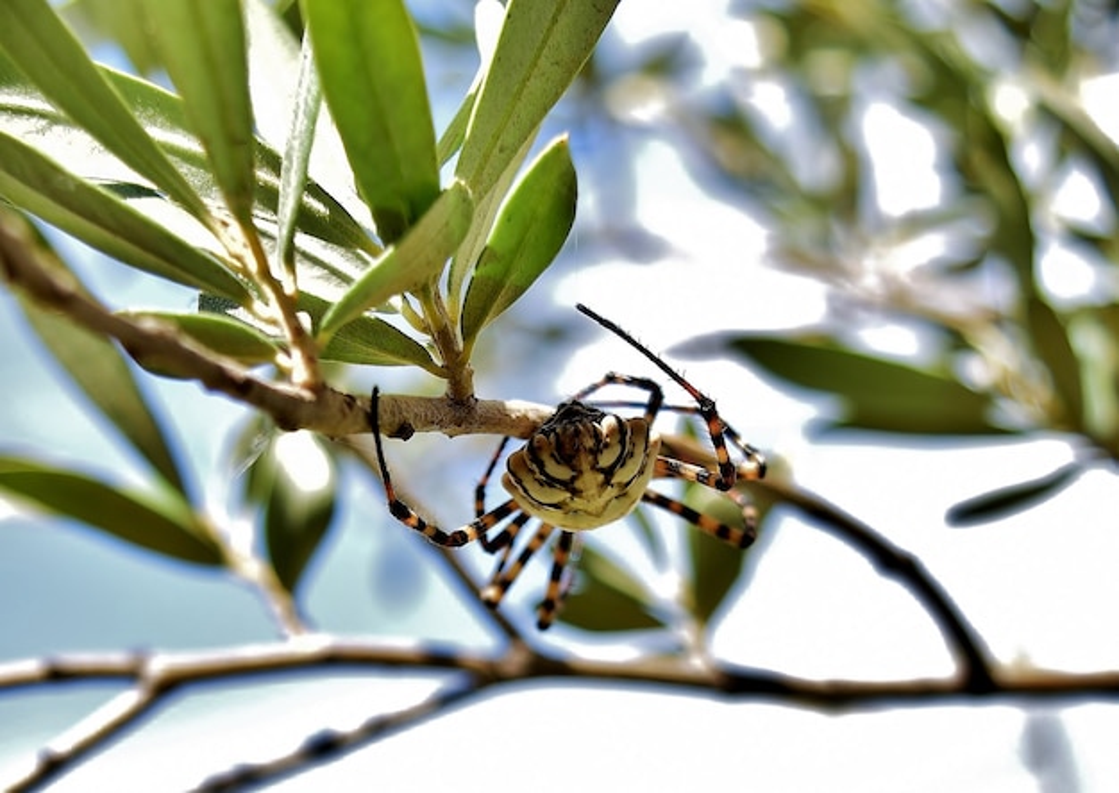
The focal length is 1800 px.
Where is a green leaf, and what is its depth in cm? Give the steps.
Position in the image: (873, 386)
Edges: (730, 343), (1001, 429)
Apparent span = sqrt((1001 - 730)**2 + (429 - 343)**2) = 284 px
Real span ~ 3.2 cm
Distance from the camera = focal length * real span / apparent span = 1800 * 3.2 / 284 = 20.3 cm
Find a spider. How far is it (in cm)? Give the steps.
Position in the image: (588, 479)
Edges: (403, 522), (739, 436)
Apparent span = sqrt((739 - 403)**2 + (522 - 436)**2) = 347 px
Real span ~ 2.9 cm
Distance from the camera = focal length * real span / apparent span = 1800 * 2.9 / 347 = 15.0 cm
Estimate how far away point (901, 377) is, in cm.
20.0
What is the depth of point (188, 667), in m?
0.177
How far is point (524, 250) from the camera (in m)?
0.134
